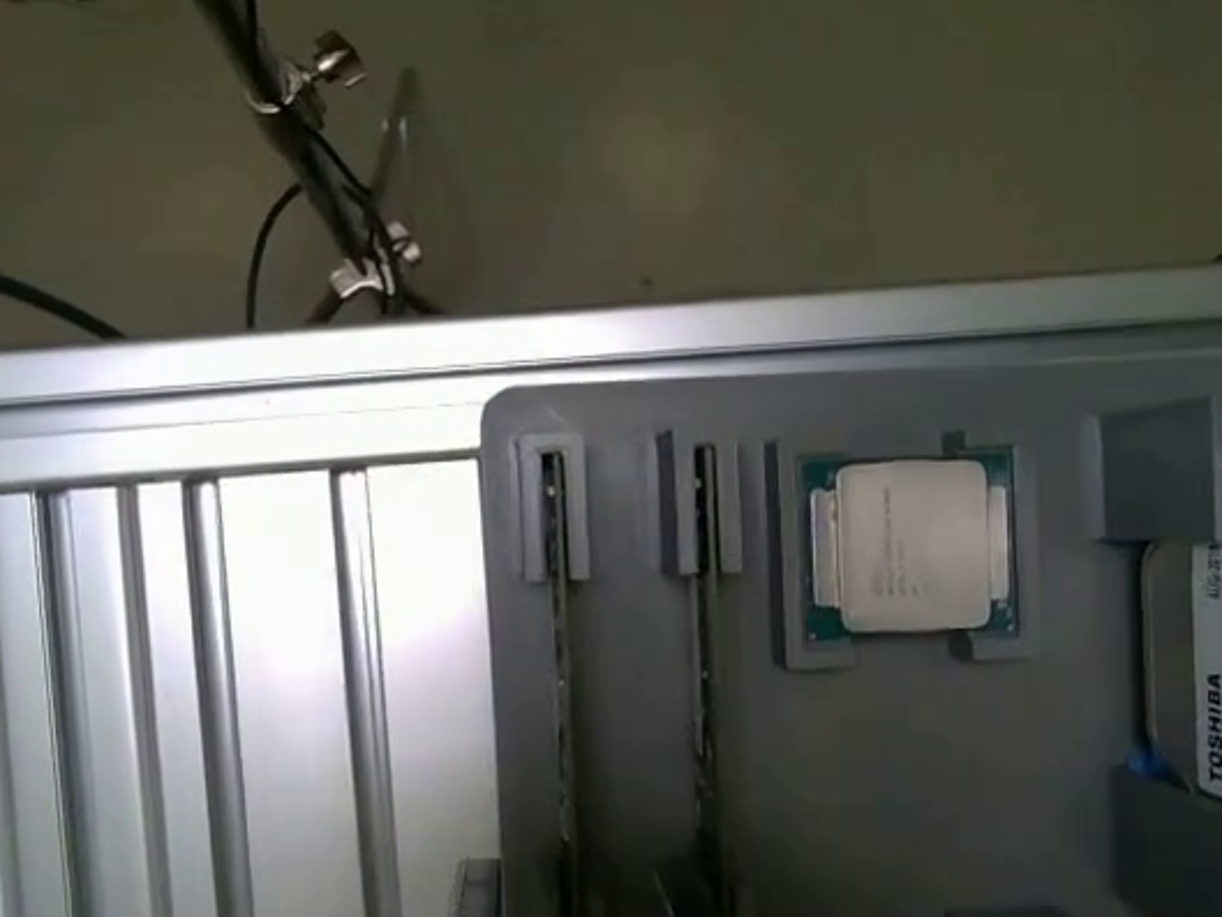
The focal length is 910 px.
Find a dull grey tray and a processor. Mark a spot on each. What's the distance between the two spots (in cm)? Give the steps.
Dull grey tray: pixel (874, 793), depth ~ 23.7 cm
Processor: pixel (913, 543), depth ~ 22.3 cm
Gap in the image plane ~ 6.5 cm
Depth gap = 23.7 - 22.3 = 1.4 cm
Distance = sqrt(gap in the image plane**2 + depth gap**2) = sqrt(6.5**2 + 1.4**2) = 6.6 cm
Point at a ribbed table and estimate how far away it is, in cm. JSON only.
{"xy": [289, 650], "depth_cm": 24.5}
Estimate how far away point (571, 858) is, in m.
0.221
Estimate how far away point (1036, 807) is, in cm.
23.8
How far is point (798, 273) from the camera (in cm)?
110.2
